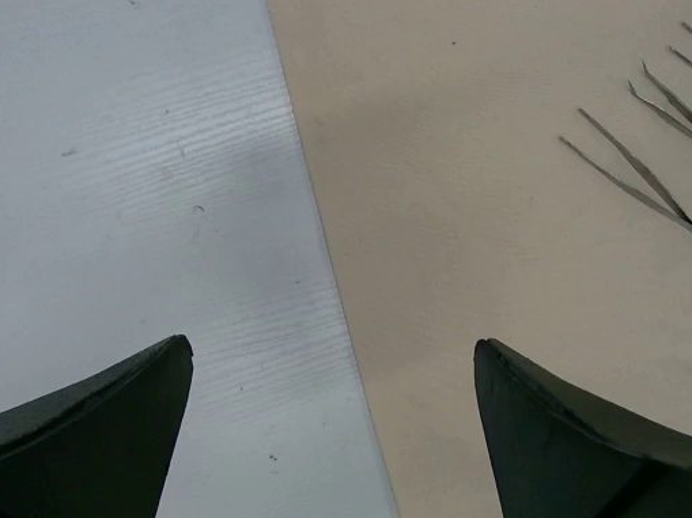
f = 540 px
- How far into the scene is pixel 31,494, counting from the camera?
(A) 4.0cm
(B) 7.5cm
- B
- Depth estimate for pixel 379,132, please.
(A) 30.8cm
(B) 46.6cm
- A
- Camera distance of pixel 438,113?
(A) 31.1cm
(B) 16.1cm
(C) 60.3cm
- A
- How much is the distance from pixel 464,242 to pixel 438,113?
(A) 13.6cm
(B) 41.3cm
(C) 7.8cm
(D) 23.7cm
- C
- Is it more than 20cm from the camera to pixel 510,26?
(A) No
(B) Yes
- B
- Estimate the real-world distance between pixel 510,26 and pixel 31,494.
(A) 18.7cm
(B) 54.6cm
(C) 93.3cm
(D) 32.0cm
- D
